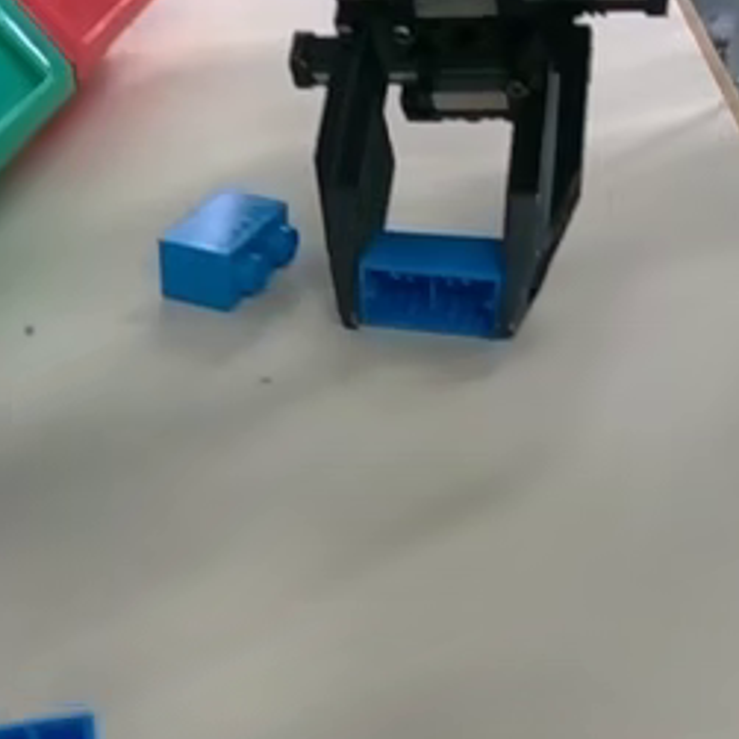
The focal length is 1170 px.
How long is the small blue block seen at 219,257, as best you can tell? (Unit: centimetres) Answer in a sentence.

The physical length of the small blue block seen at 219,257 comes to roughly 3.7 cm.

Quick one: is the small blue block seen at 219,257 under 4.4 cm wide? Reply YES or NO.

YES

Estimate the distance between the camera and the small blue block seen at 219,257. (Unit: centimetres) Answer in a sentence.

The estimated depth of the small blue block seen at 219,257 from the camera is 27.6 cm.

